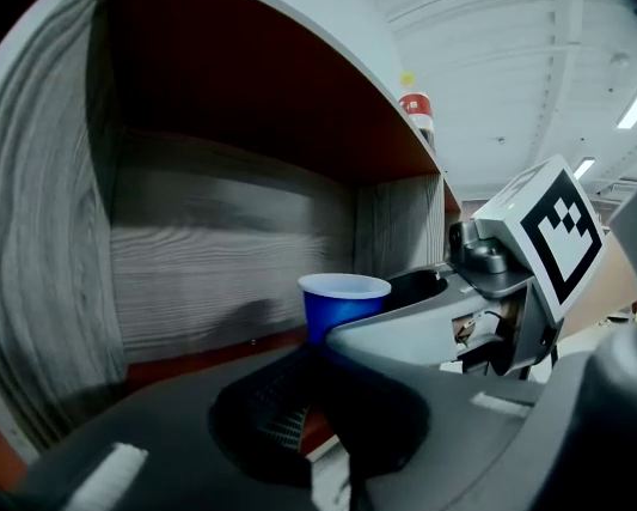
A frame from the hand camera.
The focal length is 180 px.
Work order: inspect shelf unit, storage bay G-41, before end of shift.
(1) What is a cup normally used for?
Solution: It is normally used for holding drinks.
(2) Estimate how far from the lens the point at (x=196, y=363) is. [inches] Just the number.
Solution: 5.0
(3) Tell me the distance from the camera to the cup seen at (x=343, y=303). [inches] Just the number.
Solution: 4.4
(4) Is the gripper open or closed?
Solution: It looks closed or nearly closed.
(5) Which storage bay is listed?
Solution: Bay G-41
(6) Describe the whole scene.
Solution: A wide-angle view looks into a shelf with grey wood-grain panels and reddish-brown surfaces, with dark gripper fingers in the foreground. A blue item with a white rim is near the fingers, and a mechanical arm part with a black and white marker is on the right. A pale ceiling with lights is visible beyond.
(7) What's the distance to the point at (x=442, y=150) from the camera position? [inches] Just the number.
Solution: 97.2
